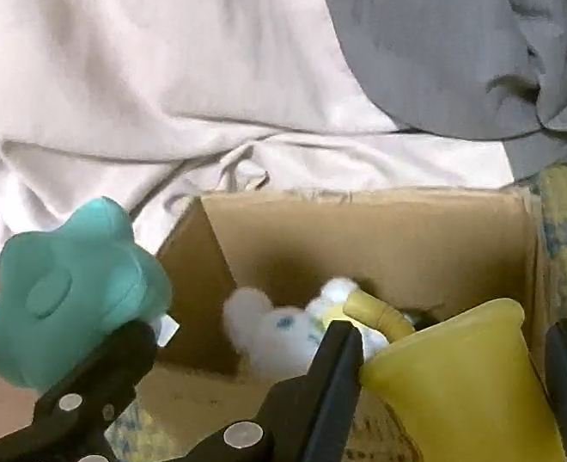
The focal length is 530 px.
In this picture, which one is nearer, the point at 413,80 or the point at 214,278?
the point at 214,278

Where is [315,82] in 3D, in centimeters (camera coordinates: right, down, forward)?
(3.0, -15.5, 54.4)

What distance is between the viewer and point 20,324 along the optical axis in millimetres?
166

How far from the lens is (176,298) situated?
1.175ft

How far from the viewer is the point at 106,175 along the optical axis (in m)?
0.570

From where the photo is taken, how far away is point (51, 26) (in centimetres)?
44.0

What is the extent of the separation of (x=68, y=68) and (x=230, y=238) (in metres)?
0.240

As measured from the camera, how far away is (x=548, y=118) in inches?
18.86

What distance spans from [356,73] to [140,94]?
0.762ft

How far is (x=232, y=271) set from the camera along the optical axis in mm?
418

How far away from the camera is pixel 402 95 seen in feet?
1.707

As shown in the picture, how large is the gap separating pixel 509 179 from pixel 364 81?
0.189m

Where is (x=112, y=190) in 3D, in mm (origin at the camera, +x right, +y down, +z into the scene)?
(-194, -41, 570)

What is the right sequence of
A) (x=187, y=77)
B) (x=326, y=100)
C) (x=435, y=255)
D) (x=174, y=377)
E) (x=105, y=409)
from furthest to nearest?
(x=326, y=100)
(x=187, y=77)
(x=435, y=255)
(x=174, y=377)
(x=105, y=409)

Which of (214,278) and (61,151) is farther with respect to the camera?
(61,151)

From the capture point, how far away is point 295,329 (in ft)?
1.004

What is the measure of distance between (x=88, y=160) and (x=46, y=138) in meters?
0.076

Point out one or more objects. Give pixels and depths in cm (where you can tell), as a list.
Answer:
- box [471, 226]: 31.8 cm
- straw [379, 315]
- white plush toy [273, 329]: 31.1 cm
